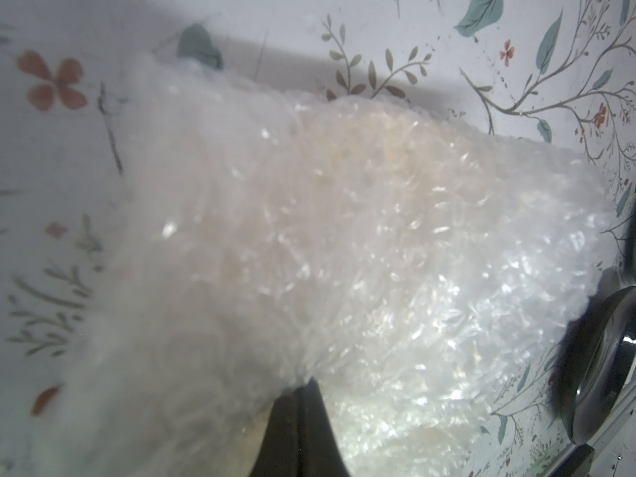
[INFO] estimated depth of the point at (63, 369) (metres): 0.069
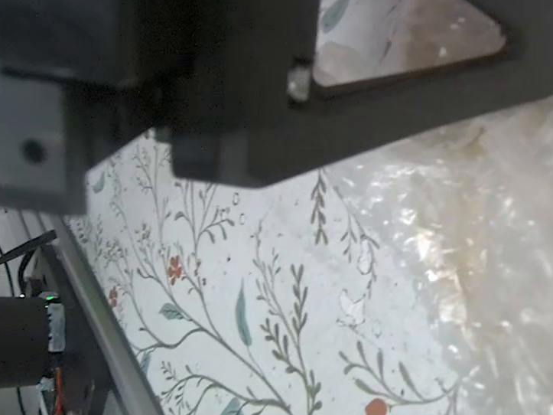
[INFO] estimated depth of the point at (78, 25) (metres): 0.071
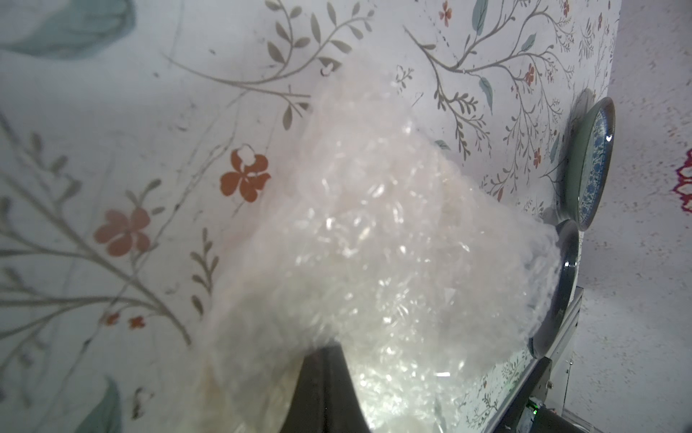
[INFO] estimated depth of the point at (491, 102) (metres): 0.162
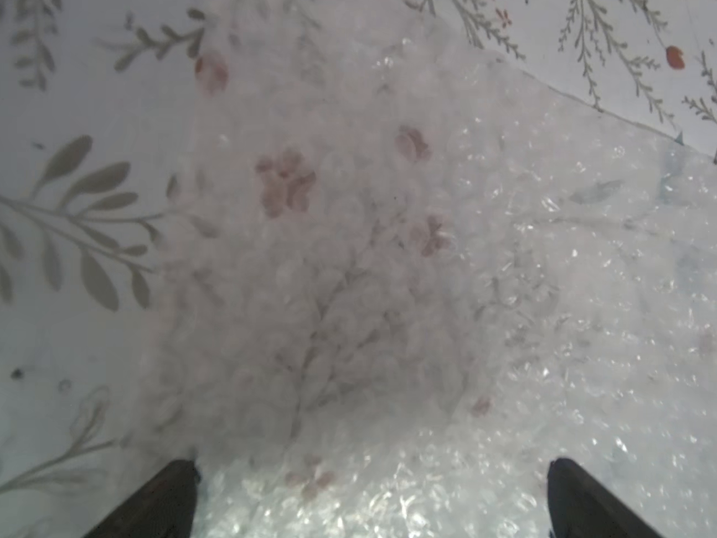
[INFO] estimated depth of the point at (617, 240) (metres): 0.120
